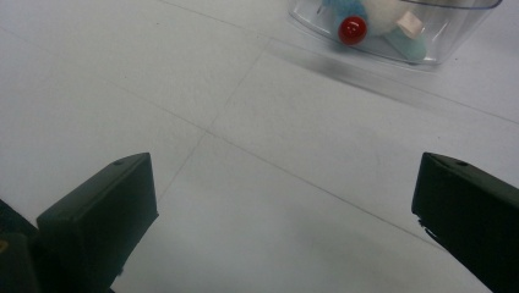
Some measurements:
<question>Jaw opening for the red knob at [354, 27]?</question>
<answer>0.6 in</answer>
